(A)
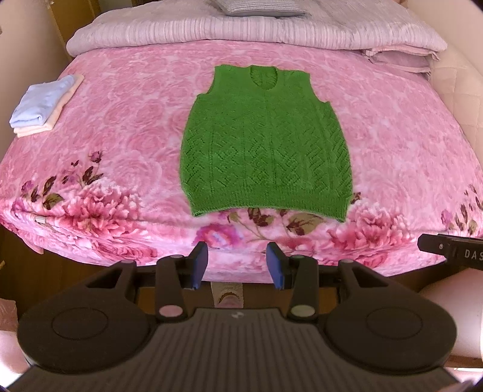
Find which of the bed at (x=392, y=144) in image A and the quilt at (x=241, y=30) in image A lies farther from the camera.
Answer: the quilt
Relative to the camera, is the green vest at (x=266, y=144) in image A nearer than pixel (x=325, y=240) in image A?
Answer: no
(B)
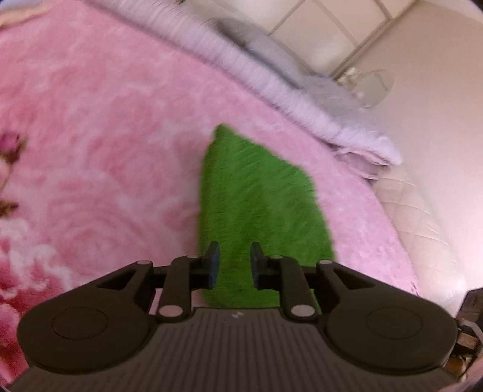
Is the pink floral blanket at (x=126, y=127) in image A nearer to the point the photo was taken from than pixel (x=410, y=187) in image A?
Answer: no
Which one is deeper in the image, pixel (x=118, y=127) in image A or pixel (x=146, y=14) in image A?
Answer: pixel (x=146, y=14) in image A
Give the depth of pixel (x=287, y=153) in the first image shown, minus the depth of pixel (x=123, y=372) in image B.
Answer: 450 mm
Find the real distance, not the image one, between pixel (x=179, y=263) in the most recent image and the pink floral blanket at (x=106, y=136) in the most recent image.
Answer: 217 mm
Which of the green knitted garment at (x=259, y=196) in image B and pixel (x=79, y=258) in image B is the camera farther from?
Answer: the green knitted garment at (x=259, y=196) in image B
